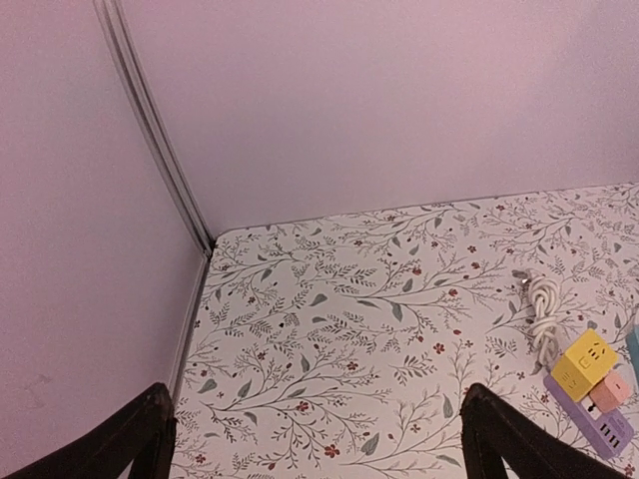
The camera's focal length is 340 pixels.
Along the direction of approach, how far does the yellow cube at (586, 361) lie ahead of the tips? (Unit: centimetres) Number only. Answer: 14.4
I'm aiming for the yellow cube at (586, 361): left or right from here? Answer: right
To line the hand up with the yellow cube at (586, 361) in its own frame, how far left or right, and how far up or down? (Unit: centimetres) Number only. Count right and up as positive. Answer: [31.8, -17.4]
